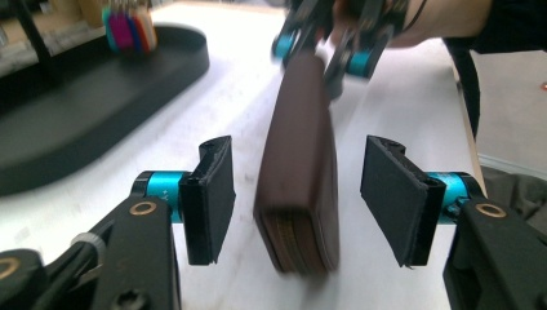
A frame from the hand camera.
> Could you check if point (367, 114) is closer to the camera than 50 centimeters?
Yep.
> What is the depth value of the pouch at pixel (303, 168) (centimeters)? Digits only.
11.0
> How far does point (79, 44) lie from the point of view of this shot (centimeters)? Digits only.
33.5
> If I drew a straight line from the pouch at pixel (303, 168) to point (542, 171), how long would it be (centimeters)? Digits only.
144.0
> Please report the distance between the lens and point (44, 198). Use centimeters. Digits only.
20.0
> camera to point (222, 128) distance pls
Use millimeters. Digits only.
261
